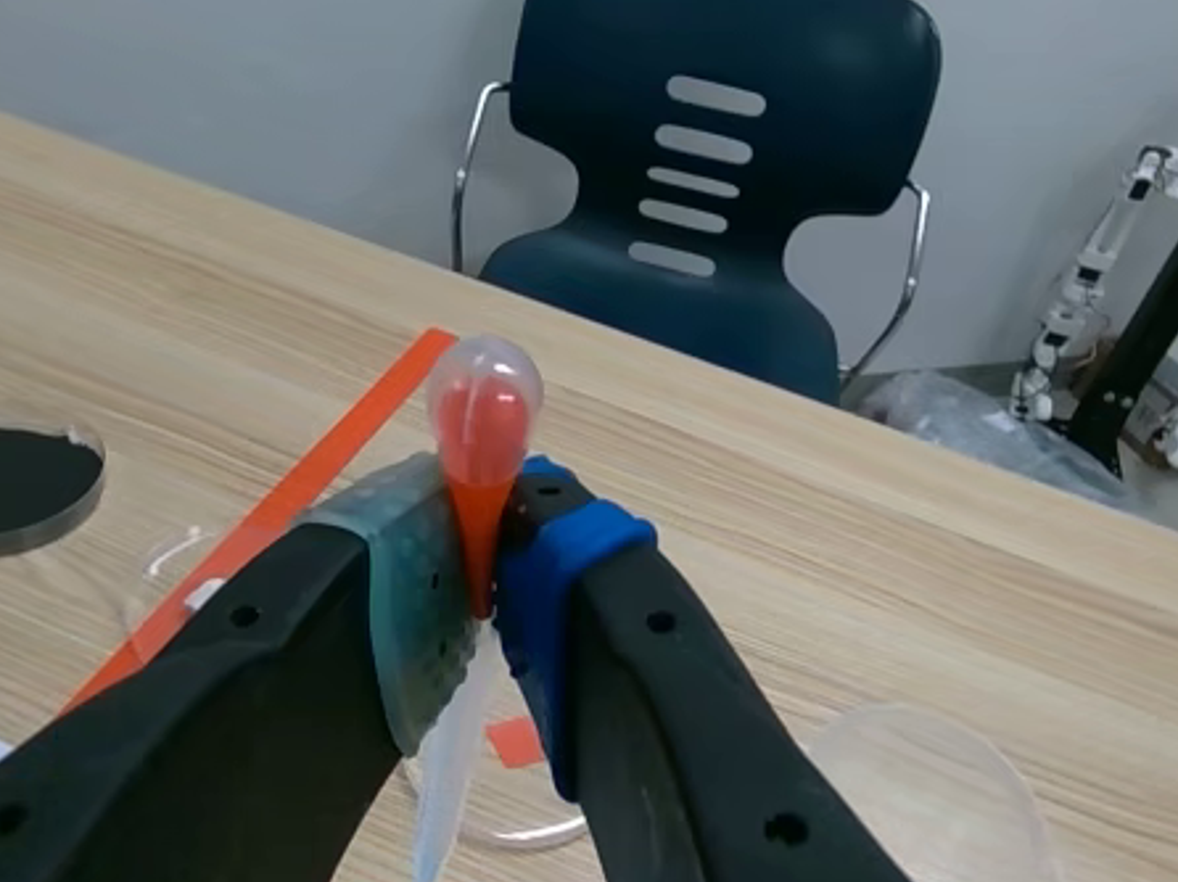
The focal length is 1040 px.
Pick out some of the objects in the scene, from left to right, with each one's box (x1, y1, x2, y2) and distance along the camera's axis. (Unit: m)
clear petri dish: [121, 526, 219, 636]; 0.436 m
clear petri dish: [401, 676, 586, 850]; 0.383 m
clear plastic bag: [853, 372, 1136, 510]; 1.794 m

